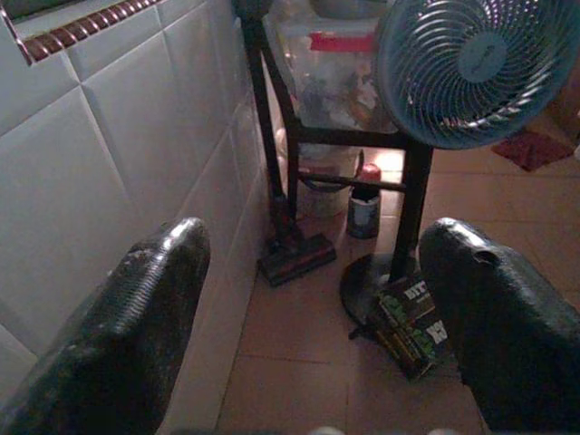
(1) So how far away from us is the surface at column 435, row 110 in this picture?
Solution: about 485 mm
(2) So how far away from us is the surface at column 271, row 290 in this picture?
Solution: about 950 mm
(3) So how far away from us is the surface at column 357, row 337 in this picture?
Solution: about 855 mm
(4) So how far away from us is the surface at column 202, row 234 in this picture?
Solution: about 100 mm
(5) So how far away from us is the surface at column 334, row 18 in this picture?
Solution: about 729 mm
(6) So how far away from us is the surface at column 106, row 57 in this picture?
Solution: about 362 mm
